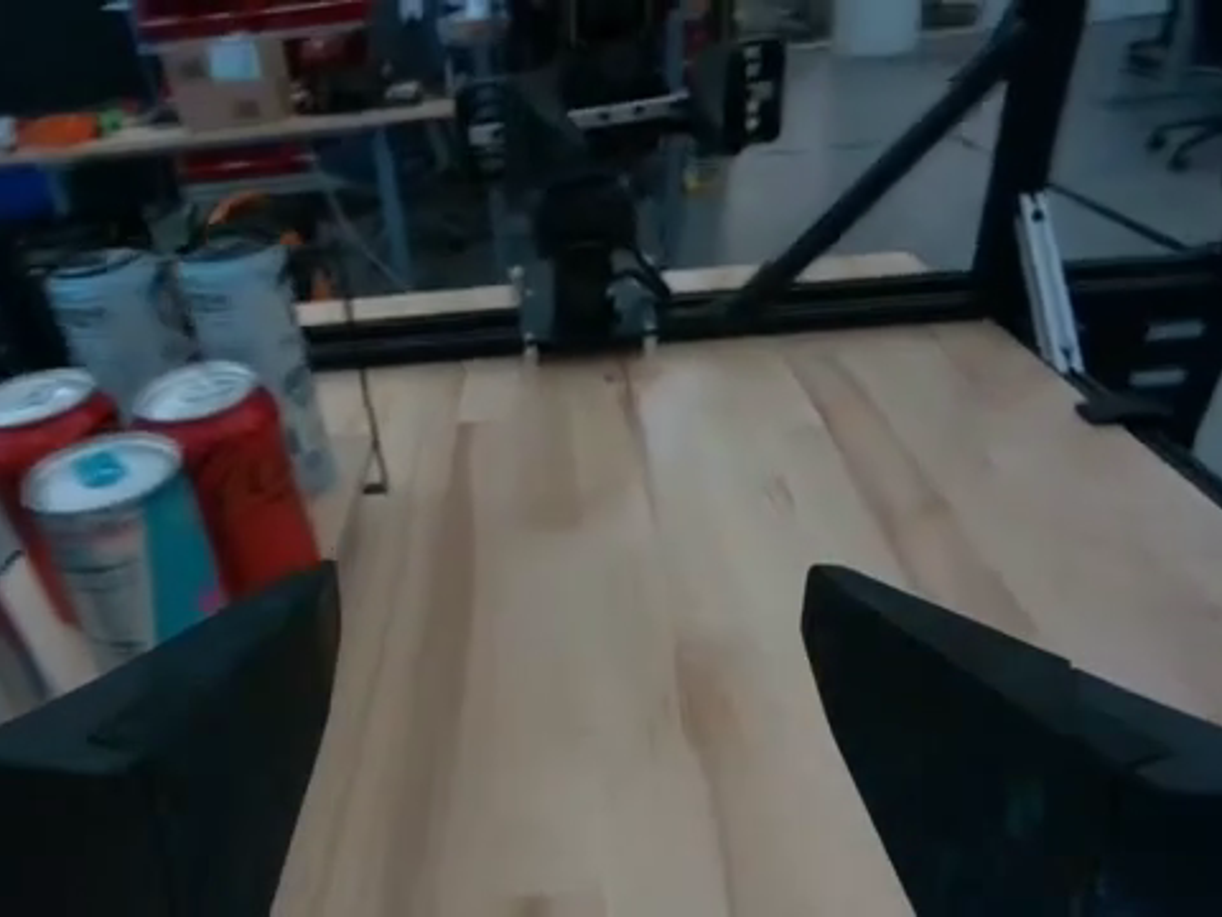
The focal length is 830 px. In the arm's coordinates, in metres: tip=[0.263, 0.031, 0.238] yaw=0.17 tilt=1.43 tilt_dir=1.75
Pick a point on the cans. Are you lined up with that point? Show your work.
Cans: pixel (222, 459)
Spot straight below the gripper: below the picture
Error right in the picture ≈ -0.148 m
Error up in the picture ≈ 0.226 m
Picture right, in the arm's axes = (cos(yaw), sin(yaw)) = (cos(0.17), sin(0.17)) = (0.986, 0.169)
Picture up, in the arm's axes = (-sin(yaw), cos(yaw)) = (-0.169, 0.986)
Move = error right · picture right + error up · picture up = -0.148 · (0.986, 0.169) + 0.226 · (-0.169, 0.986) = (-0.184, 0.198) m
New position = tip + move = (0.263, 0.031) + (-0.184, 0.198) = (0.079, 0.229) m
Distance to move = √((-0.184)² + 0.198²) = 0.270 m
Lined up (within 0.02 m)? 0.270 ≥ 0.02, so no
